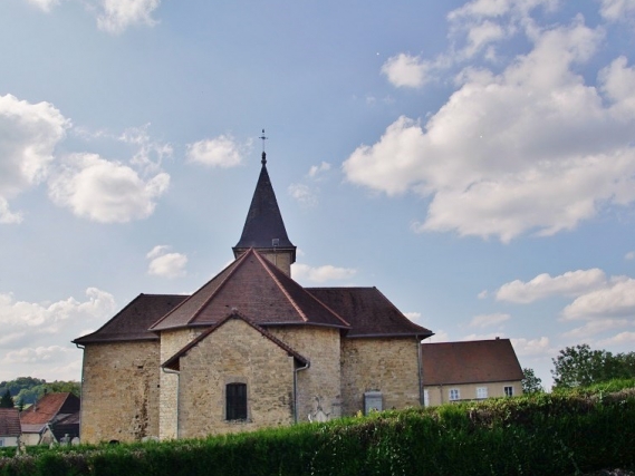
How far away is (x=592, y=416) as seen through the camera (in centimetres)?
1032

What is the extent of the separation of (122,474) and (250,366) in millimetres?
6501

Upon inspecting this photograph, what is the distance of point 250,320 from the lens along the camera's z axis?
57.3ft

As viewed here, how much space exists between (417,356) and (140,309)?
11383mm

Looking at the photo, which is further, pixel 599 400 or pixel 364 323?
pixel 364 323

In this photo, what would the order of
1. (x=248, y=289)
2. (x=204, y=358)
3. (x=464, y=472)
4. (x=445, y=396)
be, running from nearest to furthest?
(x=464, y=472) < (x=204, y=358) < (x=248, y=289) < (x=445, y=396)

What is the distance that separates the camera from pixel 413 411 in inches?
436

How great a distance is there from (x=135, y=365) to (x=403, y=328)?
10.4m

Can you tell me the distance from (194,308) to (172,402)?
3.52 meters

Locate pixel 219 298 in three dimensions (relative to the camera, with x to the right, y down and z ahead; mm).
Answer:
(-3114, 1920, 20293)

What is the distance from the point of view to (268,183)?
116 feet

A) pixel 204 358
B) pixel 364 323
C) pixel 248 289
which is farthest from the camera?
pixel 364 323

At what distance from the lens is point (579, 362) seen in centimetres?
4395

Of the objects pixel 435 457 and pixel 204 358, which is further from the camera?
pixel 204 358

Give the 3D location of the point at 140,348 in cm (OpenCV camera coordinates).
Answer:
(-677, 422, 2447)

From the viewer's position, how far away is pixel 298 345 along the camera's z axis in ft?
64.9

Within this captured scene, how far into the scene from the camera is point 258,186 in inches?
1377

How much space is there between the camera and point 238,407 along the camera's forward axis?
56.1 ft

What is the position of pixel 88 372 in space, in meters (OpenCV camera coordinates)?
(-8.72, 5.16, 24.52)

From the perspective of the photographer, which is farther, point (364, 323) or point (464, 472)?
point (364, 323)

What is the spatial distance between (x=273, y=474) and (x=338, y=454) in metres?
1.12

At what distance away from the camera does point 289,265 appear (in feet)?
109

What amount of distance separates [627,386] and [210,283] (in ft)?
50.3
